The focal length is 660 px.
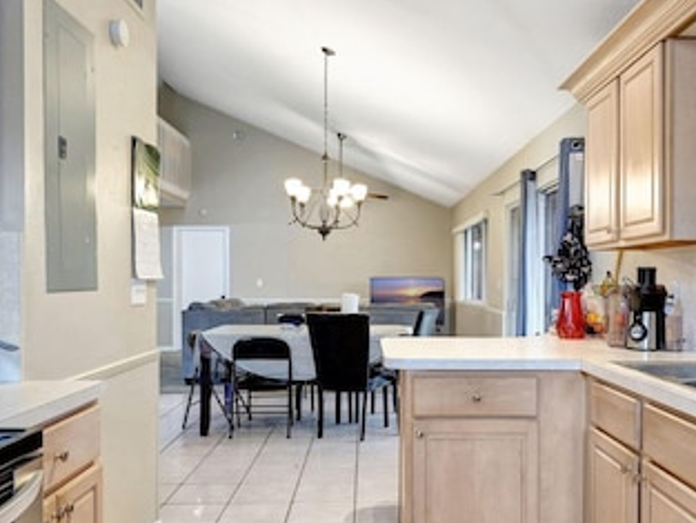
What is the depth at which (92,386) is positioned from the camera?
1818 mm

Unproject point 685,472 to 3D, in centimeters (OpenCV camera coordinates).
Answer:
(84, 53, 156)

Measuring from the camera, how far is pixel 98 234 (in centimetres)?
244

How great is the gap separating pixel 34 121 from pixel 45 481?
1026 millimetres

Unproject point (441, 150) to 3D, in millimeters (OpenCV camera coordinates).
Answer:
(979, -1136, 6814)

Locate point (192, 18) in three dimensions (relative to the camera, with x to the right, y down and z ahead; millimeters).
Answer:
(-1403, -2207, 6273)

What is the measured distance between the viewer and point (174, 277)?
34.4 ft

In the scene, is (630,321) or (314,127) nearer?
(630,321)

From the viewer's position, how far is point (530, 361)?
2.26 m

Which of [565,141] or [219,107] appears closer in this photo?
[565,141]

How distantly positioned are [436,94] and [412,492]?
11.4ft

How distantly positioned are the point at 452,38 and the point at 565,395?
7.80 ft

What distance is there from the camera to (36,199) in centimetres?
198

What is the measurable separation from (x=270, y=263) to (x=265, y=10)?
5.85 meters

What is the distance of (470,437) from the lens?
2289mm

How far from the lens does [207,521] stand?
122 inches

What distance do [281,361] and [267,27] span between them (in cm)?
271

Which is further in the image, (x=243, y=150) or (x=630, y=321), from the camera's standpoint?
(x=243, y=150)

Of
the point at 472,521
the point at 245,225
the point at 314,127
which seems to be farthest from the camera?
the point at 245,225

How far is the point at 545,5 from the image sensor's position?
297cm

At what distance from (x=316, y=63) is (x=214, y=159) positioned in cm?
504

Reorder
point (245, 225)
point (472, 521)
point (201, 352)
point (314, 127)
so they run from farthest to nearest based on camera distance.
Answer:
point (245, 225), point (314, 127), point (201, 352), point (472, 521)

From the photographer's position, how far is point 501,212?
6.54 metres
